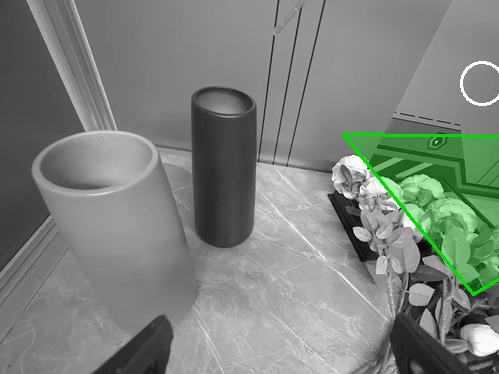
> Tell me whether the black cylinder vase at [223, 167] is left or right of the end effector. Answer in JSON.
{"result": "left"}
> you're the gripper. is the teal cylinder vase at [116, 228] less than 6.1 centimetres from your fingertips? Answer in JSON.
{"result": false}
